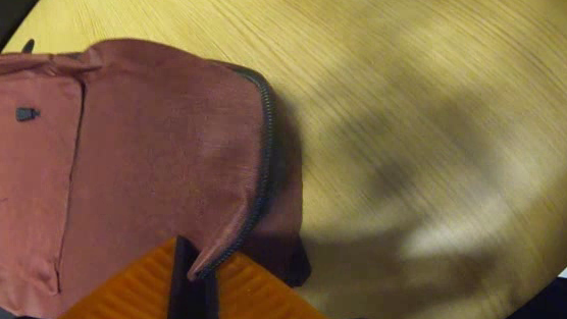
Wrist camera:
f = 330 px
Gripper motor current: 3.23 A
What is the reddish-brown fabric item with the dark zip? A bag, probably a backpack
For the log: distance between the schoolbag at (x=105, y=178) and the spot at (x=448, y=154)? The real-world distance between the schoolbag at (x=105, y=178) and the spot at (x=448, y=154) is approximately 22 centimeters.
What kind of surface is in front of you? A light wooden tabletop with a curved edge
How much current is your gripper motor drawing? My gripper motor is drawing 3.23 A.
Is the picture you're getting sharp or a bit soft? It's a bit soft, with fine details slightly blurred.
